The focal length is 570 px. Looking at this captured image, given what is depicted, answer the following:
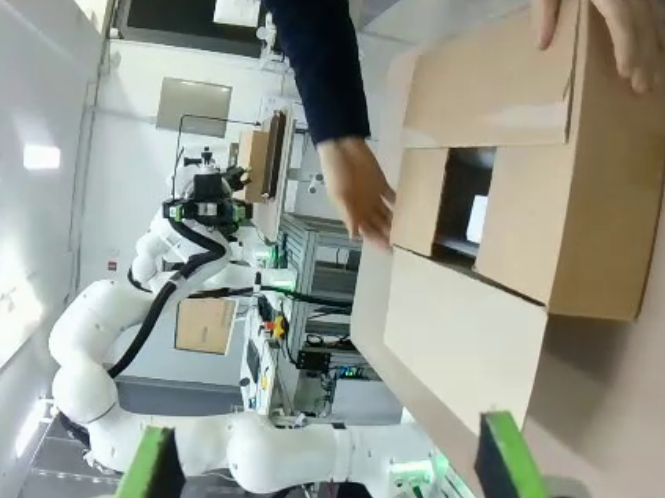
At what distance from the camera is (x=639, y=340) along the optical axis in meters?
0.420

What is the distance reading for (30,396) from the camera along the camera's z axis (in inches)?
154.98

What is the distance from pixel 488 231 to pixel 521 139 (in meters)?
0.080

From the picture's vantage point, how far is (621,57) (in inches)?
13.79

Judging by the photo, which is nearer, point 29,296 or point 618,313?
point 618,313

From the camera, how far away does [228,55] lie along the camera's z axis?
5114mm

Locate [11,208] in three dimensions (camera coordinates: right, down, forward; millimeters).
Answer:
(-2201, -299, 3494)

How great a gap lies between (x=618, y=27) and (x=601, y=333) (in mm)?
265

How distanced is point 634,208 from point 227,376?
16.931ft

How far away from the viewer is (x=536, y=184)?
412mm

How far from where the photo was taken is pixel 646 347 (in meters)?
0.410

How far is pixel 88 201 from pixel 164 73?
1425 mm

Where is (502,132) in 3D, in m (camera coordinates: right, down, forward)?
(0.146, -0.100, 0.467)

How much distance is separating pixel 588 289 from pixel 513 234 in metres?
0.073

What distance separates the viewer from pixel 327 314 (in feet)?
9.547

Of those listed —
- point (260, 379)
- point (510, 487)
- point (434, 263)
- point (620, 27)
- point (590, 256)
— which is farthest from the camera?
point (260, 379)

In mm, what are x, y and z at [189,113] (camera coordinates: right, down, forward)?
(-1339, -1285, 5172)

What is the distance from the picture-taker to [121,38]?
489.9cm

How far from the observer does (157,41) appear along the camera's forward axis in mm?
4979

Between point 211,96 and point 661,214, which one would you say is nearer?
point 661,214

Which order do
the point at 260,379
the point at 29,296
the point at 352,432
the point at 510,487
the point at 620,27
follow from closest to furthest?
the point at 510,487 < the point at 620,27 < the point at 352,432 < the point at 260,379 < the point at 29,296

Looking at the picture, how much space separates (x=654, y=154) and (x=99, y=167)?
5335mm

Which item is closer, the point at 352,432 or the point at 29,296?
the point at 352,432
